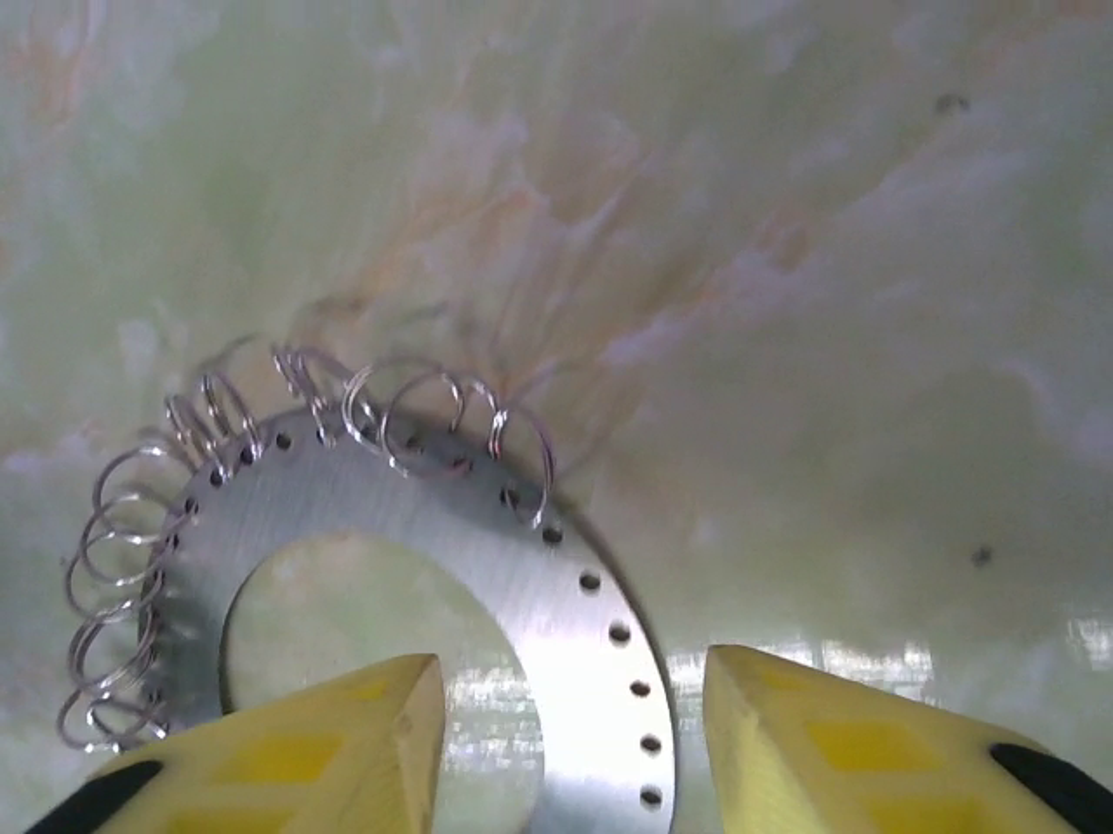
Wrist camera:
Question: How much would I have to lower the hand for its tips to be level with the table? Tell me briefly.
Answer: I'd estimate 41 mm.

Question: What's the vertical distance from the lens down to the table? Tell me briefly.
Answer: The camera is at 123 mm.

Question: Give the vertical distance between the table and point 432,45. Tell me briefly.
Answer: It's 0 mm up.

